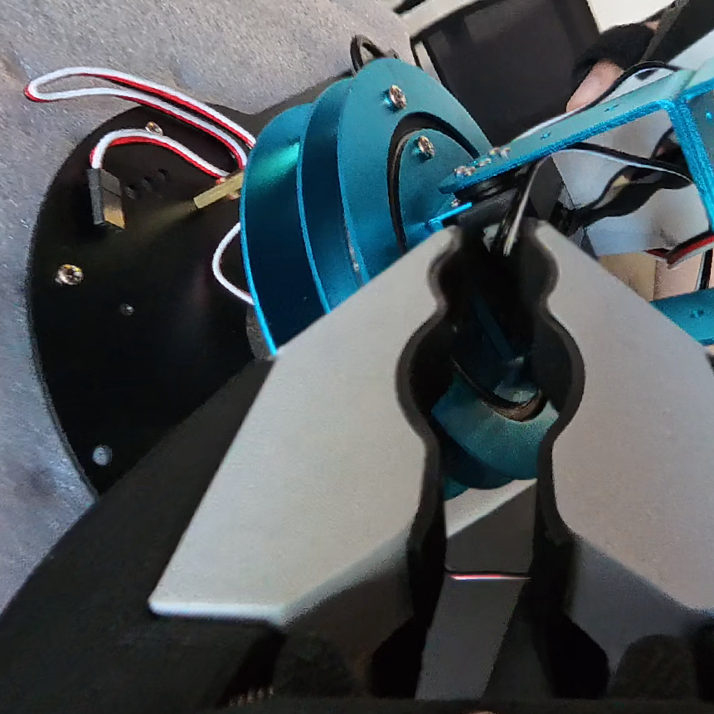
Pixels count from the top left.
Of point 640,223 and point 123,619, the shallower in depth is point 123,619.
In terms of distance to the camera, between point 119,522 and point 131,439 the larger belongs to point 131,439.
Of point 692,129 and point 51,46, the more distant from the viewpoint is point 51,46.
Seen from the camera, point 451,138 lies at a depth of nineteen centimetres.
